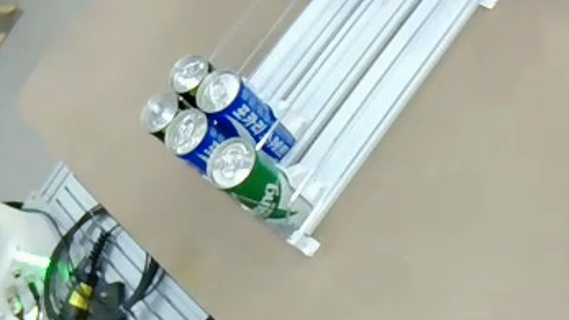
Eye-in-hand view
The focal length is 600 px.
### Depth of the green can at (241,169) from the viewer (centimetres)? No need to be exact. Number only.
55

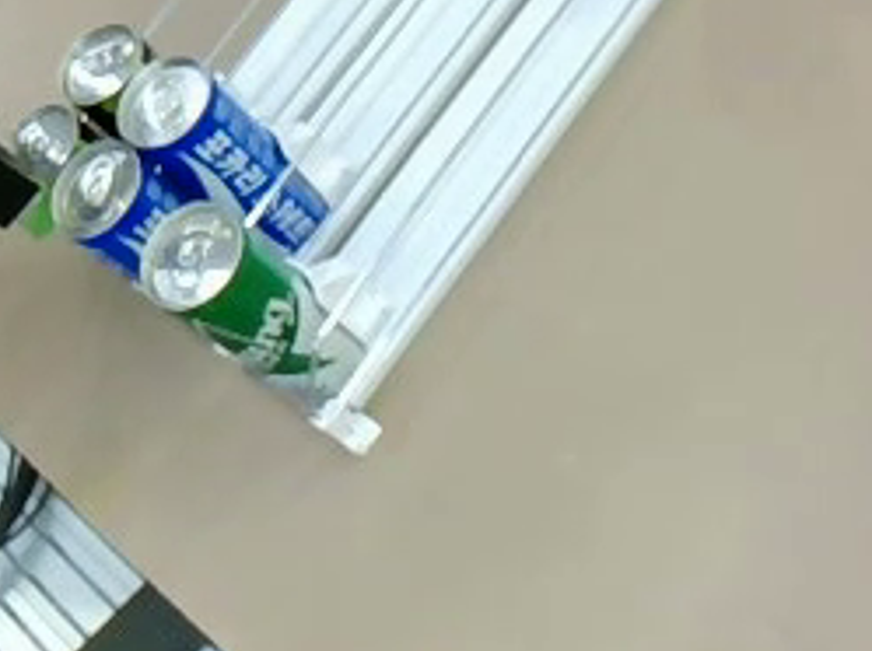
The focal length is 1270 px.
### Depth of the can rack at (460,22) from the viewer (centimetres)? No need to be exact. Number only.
72

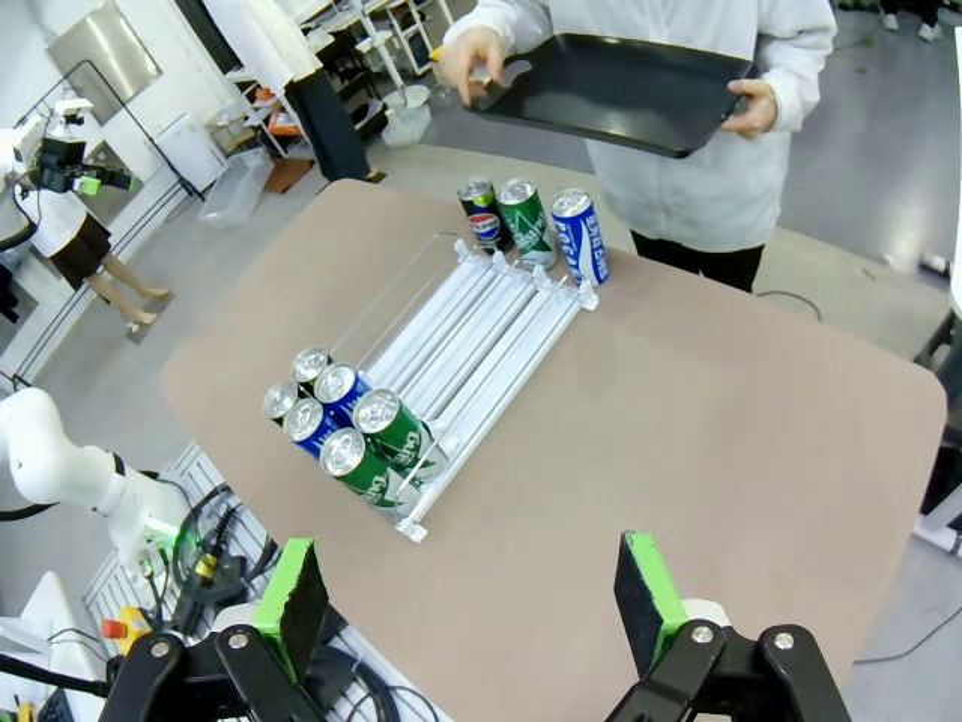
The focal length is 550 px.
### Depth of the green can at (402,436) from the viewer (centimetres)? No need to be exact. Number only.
55

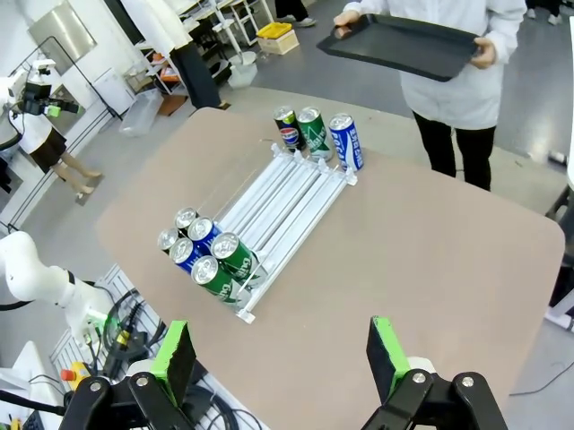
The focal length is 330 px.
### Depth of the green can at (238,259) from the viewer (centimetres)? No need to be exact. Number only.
54

